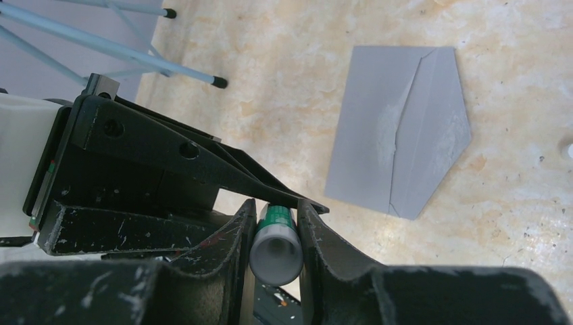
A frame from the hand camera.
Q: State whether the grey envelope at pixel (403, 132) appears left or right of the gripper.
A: right
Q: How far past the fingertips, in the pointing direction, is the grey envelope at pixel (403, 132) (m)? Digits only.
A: 0.195
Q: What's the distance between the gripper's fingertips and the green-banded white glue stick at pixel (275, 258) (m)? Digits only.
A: 0.040
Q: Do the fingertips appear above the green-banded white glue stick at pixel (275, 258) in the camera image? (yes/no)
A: yes
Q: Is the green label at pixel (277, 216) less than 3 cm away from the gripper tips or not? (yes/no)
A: yes
